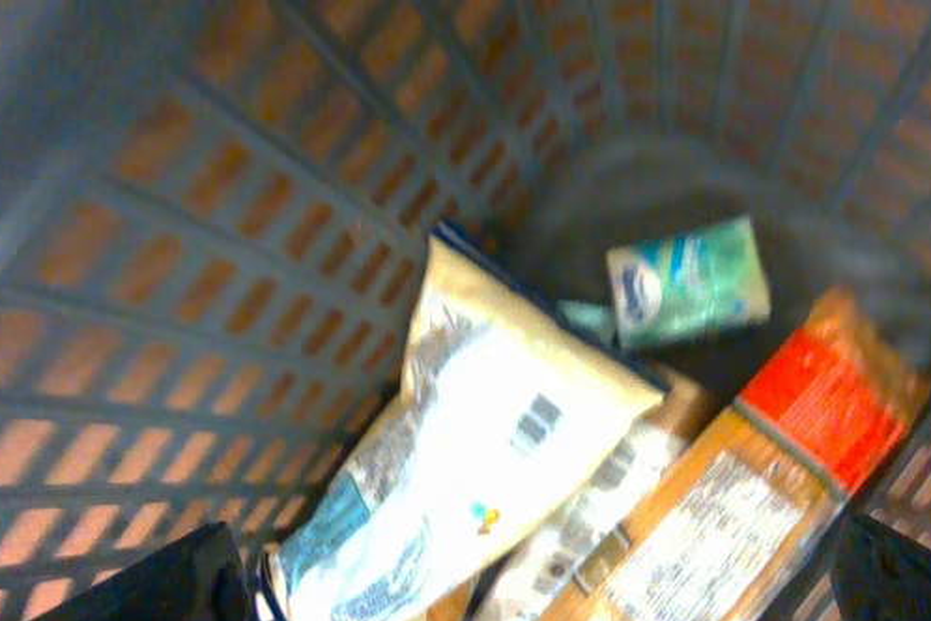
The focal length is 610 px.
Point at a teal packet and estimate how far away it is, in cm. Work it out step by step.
Pixel: (687, 279)
Edge pixels: (614, 299), (760, 267)
Apparent size = sqrt((760 - 614)^2 + (299 - 267)^2) = 149 px
True size: about 7.3 cm
Distance = focal length * true size / apparent size = 610 * 7.3 / 149 = 29.9 cm
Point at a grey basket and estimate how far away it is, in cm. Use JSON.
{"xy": [214, 152], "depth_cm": 17.8}
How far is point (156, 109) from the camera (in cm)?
15.9
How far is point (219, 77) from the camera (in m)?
0.167
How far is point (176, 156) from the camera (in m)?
0.171
